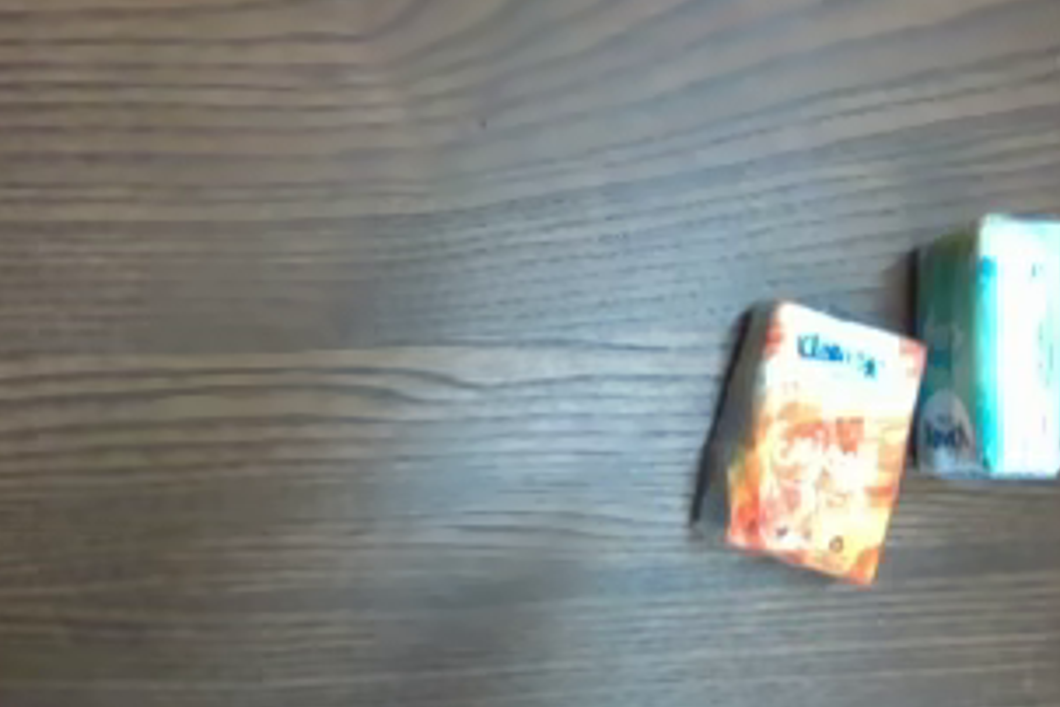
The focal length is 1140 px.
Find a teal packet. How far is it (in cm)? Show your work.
Location: (998, 264)
Endpoints: (991, 215), (991, 474)
Size in the image = 474 - 215 = 259 px
True size ~ 7.4 cm
Distance = focal length * true size / size in the image = 1140 * 7.4 / 259 = 32.6 cm
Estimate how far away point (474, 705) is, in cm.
34.3
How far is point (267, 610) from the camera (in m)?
0.336
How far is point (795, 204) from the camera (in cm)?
36.8
